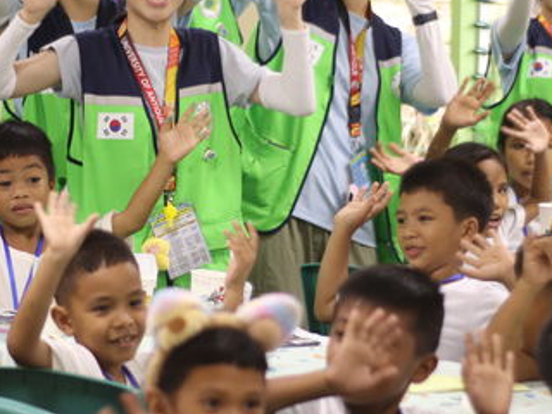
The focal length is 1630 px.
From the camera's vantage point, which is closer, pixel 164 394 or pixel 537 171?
pixel 164 394

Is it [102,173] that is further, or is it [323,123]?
[323,123]

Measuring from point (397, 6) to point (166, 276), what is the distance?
464 cm

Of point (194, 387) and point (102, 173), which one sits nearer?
point (194, 387)

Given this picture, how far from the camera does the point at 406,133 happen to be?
7969 mm

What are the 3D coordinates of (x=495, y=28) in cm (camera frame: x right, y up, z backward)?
(80, 65, -589)

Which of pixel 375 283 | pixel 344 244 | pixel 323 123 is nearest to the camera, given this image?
pixel 375 283

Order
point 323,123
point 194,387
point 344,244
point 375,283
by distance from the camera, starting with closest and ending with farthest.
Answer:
point 194,387
point 375,283
point 344,244
point 323,123

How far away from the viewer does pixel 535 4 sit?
6.40 m

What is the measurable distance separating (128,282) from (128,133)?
3.75ft

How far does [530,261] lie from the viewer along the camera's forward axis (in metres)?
3.10

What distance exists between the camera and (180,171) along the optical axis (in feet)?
14.6

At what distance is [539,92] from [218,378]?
12.3ft

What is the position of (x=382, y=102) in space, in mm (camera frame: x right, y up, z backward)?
(346, 341, -5320)

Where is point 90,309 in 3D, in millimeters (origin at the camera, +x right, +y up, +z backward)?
(-376, -208, -3303)

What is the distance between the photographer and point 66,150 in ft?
15.0

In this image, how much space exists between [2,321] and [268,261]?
4.38ft

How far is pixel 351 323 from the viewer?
2.68 meters

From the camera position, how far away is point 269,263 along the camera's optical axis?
5.22 m

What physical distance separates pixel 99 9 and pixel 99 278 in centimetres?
174

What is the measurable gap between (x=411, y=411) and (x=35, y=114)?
2.17 meters

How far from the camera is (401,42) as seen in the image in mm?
5339

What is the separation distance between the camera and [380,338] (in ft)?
9.16
